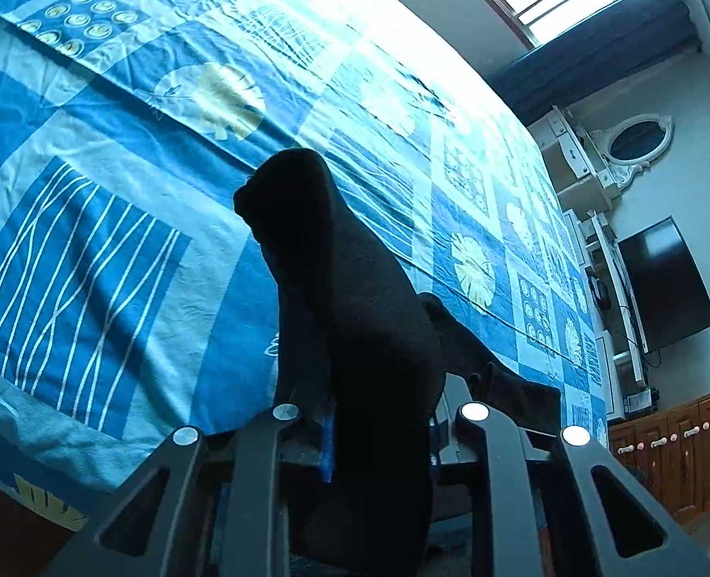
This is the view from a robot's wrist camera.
Depth of the television at <664, 284> from the viewer (m)?
Answer: 1.41 m
how far the television at <664, 284> from the point at <386, 88>
Measure in m.
Answer: 2.08 m
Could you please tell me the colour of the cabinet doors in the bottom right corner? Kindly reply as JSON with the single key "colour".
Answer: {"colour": "brown"}
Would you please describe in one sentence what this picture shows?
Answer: A gripper holds a piece of black fabric over a bed with a blue patterned cover, with a television, a white-framed mirror and furniture along the wall in the background.
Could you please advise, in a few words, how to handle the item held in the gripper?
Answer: Grip firmly, lift slowly, avoid snagging.
Which is closer to where the photo was taken from, the point at <542, 184> or the point at <532, 64>?
Answer: the point at <542, 184>
